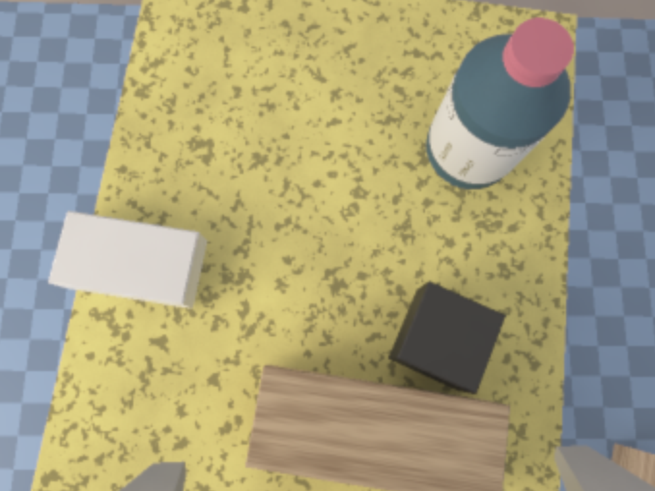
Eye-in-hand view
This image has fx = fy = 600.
Estimate the real-world distance between the block near (379, 435) and the bottle near (501, 103).
A. 2 inches B. 7 inches C. 1 inch D. 4 inches
Answer:
B
How far is the block near (379, 435) from where the picture was taken?
A. 13 inches B. 26 inches
Answer:
A
Do you think the point at (219, 420) or the bottle near (501, 103) is closer to the camera?
A. the bottle near (501, 103) B. the point at (219, 420)
Answer:
A
the point at (290, 182) further than 10 inches from cam
A. Yes B. No
Answer:
A
Which lies at the greater depth: the point at (281, 385) or the point at (221, 89)?
A. the point at (281, 385) B. the point at (221, 89)
Answer:
B
